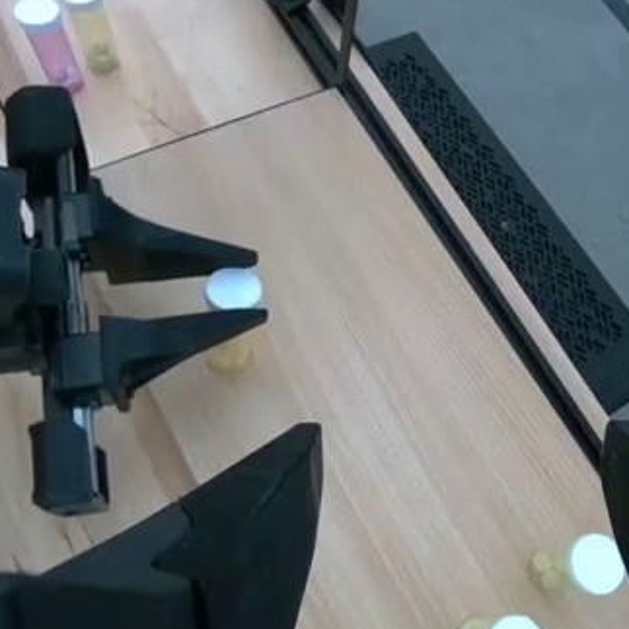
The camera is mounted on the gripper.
Q1. Tapping the pink-pill bottle at <45, 34> on its left edge sends it which way, toward the centre or away from the centre of the image?
A1. toward the centre

Q2. If a finger tracing straight across the picture must touch the small white-capped yellowish medicine bottle at <232, 289> before the pink-pill bottle at <45, 34>, does it start from the right or left?
A2. right

